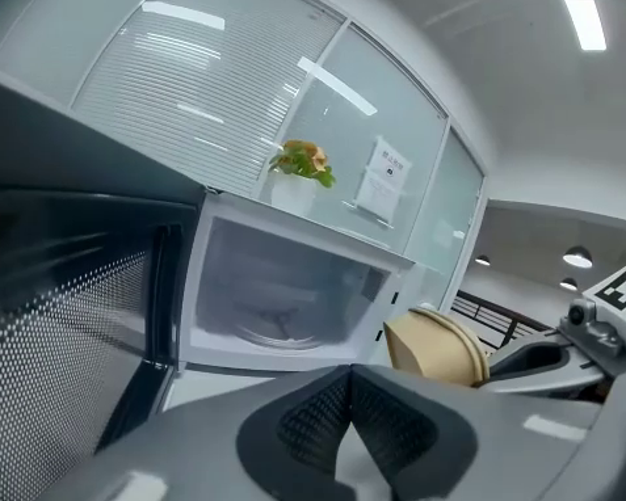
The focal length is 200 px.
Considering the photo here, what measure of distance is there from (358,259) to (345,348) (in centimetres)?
19.0

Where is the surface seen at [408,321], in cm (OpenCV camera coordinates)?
(9.7, 7.4, 17.9)

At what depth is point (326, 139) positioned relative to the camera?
3.341 feet

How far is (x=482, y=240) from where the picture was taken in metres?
3.79

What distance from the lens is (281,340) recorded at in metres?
0.32

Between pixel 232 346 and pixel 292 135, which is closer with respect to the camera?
pixel 232 346

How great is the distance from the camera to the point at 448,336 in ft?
0.44

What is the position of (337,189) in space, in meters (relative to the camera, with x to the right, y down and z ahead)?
(0.134, -0.348, 1.102)

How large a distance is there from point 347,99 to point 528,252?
486.0cm

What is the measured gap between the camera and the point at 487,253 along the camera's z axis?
3638mm

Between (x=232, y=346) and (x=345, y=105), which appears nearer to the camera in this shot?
(x=232, y=346)

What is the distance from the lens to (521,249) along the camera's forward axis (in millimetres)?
2926

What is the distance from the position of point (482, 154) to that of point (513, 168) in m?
0.49

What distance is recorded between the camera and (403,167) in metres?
1.23

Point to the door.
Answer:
[47,363]

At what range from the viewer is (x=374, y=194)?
1191 millimetres

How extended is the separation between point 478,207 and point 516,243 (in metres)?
3.02

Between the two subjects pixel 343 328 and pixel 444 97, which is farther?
pixel 444 97
